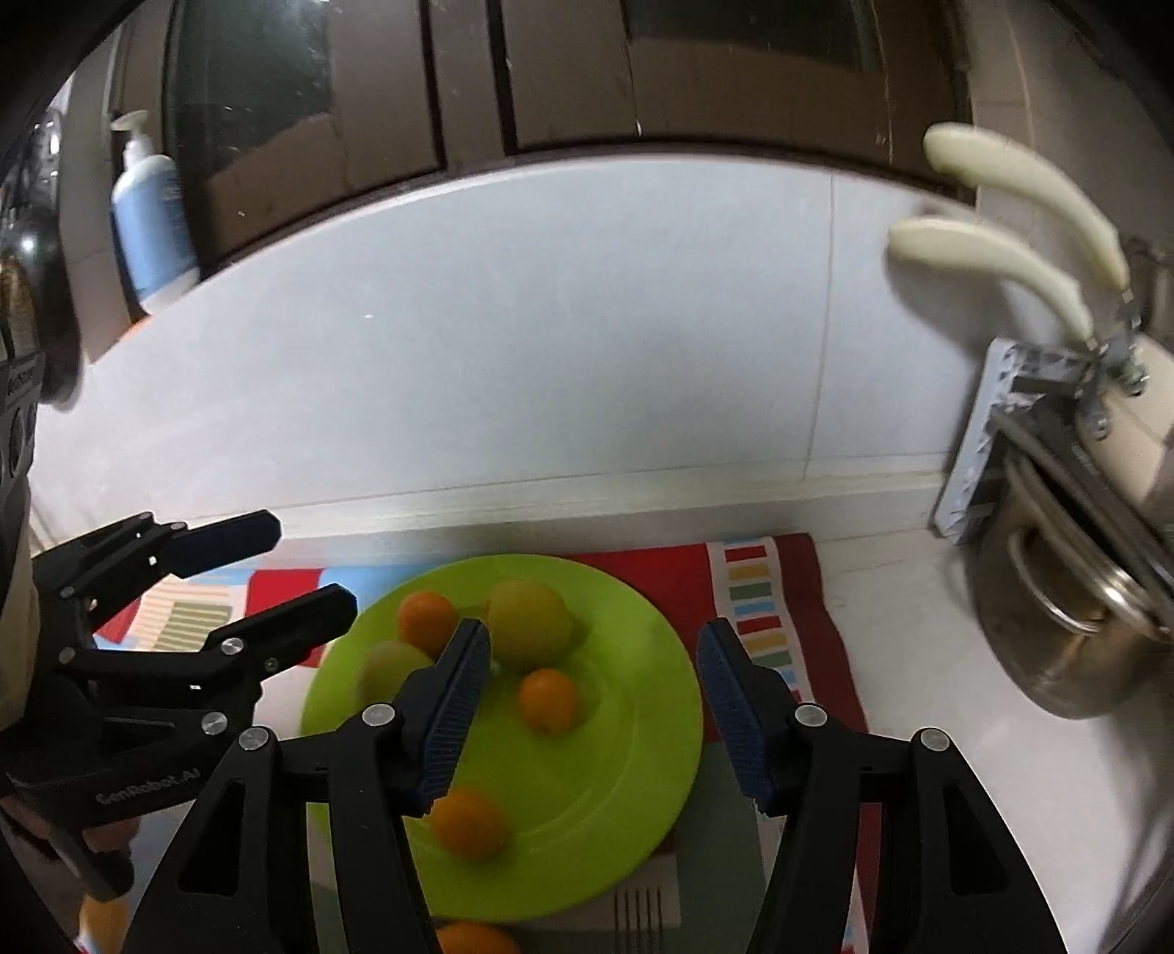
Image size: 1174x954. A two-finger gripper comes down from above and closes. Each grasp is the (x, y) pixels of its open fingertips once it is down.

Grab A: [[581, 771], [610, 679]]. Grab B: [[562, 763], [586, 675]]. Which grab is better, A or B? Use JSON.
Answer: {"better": "B", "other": "slips"}

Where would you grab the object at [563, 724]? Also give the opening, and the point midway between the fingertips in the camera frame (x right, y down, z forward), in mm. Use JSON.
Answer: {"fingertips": [[506, 728], [599, 696]], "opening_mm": 51, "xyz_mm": [-21, 107, 213]}

